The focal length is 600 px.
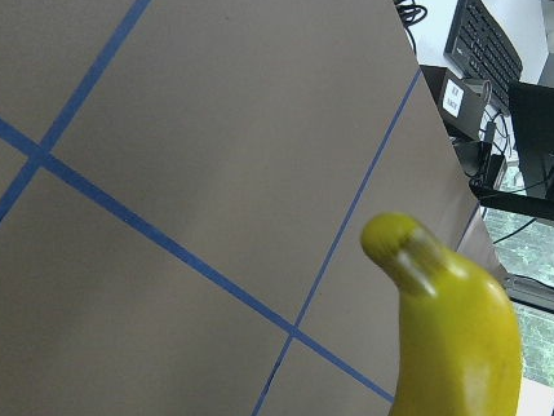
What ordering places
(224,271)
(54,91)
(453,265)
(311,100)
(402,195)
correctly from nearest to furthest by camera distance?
(453,265), (54,91), (224,271), (311,100), (402,195)

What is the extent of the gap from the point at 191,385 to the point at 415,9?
61.1 cm

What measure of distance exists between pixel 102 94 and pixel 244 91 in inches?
5.88

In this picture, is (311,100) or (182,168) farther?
(311,100)

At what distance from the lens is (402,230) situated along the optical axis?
17.3 centimetres

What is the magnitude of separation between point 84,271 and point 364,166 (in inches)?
15.76

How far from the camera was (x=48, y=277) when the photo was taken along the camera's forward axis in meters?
0.439

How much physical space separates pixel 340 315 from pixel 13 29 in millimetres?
544

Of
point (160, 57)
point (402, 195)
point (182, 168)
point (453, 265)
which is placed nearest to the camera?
point (453, 265)

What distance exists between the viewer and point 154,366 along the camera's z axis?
543mm

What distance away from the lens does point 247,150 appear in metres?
0.571

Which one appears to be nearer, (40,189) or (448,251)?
(448,251)

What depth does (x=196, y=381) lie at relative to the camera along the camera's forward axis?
59.4 cm

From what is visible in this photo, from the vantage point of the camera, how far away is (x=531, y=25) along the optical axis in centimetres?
146.6

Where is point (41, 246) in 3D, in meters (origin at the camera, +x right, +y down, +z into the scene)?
(-0.160, 0.026, 0.429)

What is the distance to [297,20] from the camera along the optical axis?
58.3cm

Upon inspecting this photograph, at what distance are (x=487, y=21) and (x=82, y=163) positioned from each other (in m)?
1.014

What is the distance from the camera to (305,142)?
64.2 cm

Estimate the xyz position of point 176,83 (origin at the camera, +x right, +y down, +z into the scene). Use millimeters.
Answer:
(-80, -100, 485)

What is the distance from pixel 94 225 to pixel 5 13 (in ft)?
0.521

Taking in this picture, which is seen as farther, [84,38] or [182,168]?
[182,168]

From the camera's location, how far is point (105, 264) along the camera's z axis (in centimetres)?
47.5

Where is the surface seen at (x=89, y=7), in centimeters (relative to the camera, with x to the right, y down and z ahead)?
(-12.6, -13.6, 41.2)
